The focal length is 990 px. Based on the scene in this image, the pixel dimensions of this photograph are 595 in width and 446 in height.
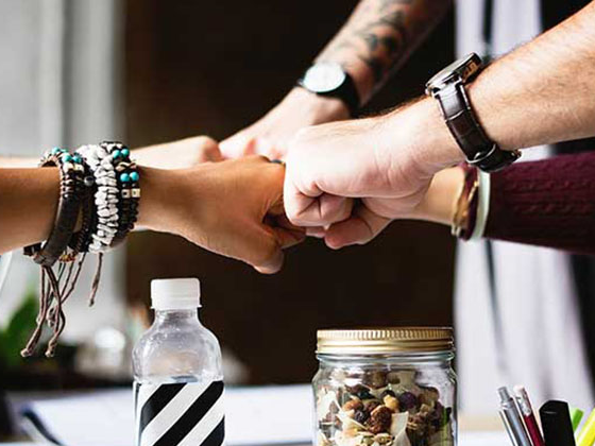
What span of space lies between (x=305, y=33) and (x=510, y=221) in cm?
152

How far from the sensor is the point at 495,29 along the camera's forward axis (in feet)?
7.76

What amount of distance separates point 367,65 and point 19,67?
1510 millimetres

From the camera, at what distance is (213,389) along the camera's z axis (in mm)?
675

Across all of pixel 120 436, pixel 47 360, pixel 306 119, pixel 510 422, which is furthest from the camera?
pixel 47 360

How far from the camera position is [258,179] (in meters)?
1.00

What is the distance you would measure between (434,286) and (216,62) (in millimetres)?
838

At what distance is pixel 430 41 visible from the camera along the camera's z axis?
7.82 ft

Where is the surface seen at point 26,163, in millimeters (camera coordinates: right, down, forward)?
(-295, -65, 1084)

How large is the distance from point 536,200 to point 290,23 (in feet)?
5.05

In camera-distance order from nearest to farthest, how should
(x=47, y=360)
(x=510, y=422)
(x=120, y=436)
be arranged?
(x=510, y=422) < (x=120, y=436) < (x=47, y=360)

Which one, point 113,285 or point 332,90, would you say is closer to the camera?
point 332,90

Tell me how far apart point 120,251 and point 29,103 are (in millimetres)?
469

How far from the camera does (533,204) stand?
1.21 m

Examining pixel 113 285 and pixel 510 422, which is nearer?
pixel 510 422

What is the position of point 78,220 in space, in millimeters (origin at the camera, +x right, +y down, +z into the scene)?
(-170, -2, 772)

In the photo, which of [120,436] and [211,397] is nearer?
[211,397]

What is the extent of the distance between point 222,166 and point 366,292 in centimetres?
165

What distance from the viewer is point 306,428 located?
1.13 m

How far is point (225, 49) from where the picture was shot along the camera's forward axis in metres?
2.67

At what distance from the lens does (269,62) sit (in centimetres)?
264

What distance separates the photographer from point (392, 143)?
841 millimetres

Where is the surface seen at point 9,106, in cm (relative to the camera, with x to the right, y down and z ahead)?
(-77, -31, 268)
